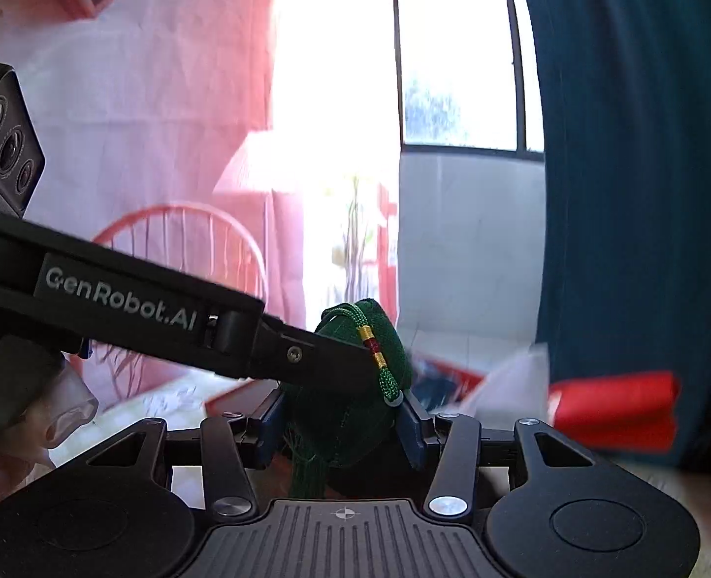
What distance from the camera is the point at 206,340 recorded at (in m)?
0.089

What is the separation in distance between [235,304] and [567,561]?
9.0 centimetres

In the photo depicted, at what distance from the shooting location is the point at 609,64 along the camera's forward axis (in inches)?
11.30

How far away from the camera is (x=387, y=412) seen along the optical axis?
124 millimetres

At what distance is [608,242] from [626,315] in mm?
88

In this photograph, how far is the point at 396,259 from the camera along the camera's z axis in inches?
43.47

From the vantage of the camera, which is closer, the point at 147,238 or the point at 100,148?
the point at 100,148

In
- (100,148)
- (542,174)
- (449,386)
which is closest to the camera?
(449,386)

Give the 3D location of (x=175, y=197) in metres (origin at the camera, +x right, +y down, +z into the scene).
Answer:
(-0.291, -0.153, 0.538)

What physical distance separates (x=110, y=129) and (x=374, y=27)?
79.2 cm

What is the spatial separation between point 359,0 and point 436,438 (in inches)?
43.09

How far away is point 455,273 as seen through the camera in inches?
77.91

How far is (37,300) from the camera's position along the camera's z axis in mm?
62

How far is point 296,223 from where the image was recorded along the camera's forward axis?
30.24 inches

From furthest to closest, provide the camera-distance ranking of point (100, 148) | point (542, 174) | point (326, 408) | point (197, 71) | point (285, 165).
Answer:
point (542, 174)
point (285, 165)
point (197, 71)
point (100, 148)
point (326, 408)

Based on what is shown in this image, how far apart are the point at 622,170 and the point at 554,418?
284mm

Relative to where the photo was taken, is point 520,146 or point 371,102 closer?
point 371,102

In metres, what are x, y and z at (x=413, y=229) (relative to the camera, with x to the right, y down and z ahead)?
(0.323, -0.331, 2.015)

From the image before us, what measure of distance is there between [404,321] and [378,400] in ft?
6.672

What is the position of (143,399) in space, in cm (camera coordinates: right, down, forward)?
(-34.3, 17.5, 50.6)

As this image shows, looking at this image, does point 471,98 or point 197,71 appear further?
point 471,98

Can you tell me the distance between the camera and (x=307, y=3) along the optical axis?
0.657m

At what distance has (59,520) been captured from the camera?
38 mm
